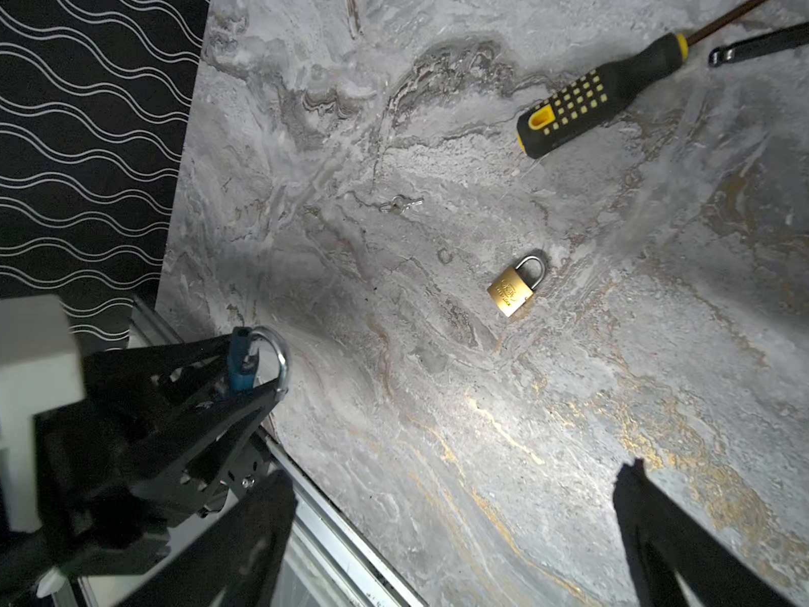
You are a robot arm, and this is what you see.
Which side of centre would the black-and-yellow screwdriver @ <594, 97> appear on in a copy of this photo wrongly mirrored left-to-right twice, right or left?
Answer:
Right.
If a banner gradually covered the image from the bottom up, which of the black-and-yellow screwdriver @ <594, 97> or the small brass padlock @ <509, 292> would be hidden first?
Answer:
The small brass padlock.
